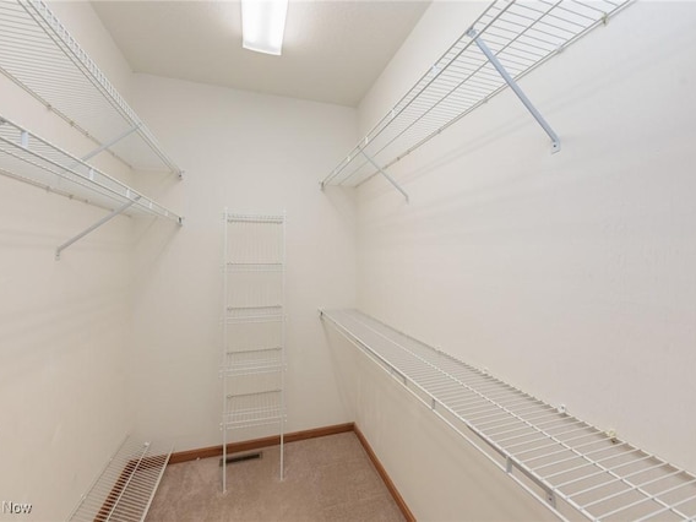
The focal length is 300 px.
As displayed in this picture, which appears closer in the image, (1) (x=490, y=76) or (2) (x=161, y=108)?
(1) (x=490, y=76)

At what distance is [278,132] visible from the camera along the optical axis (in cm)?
234

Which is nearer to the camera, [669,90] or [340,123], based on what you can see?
[669,90]

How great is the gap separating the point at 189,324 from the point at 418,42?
232 centimetres

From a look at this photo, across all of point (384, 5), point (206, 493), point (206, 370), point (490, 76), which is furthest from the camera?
point (206, 370)

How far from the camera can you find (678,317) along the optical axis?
0.59 meters

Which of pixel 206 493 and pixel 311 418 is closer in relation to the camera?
pixel 206 493

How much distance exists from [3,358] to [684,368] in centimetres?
193

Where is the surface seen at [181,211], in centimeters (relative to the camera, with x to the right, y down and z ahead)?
(-120, -36, 217)

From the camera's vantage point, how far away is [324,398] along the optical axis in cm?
242

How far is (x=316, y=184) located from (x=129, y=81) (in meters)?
1.40

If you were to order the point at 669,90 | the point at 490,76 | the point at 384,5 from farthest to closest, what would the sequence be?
the point at 384,5
the point at 490,76
the point at 669,90

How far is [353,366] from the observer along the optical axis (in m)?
2.37

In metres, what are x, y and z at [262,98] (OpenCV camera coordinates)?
(-0.66, -1.26, 2.31)

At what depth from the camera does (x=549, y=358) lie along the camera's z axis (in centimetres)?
86

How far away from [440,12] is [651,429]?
1732 millimetres

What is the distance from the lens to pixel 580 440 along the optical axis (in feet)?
2.39

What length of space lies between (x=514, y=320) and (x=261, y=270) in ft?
5.92

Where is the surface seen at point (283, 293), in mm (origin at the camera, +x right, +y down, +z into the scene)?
(-477, 243, 2223)

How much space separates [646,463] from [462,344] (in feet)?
2.10

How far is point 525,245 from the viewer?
95cm

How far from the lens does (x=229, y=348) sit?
224 cm

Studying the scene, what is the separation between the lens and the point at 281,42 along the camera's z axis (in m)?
1.69
